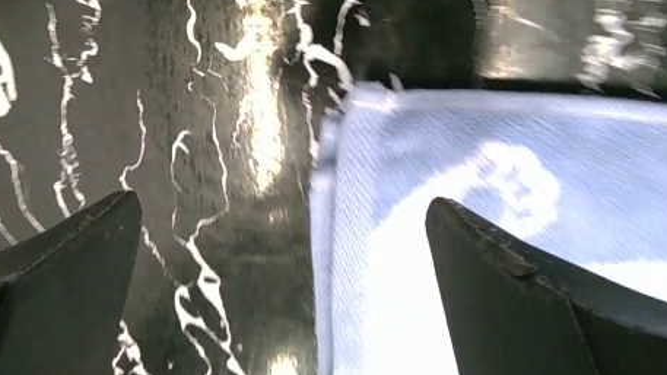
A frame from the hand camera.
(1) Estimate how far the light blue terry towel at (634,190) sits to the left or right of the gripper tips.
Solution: Just about 0.117m right.
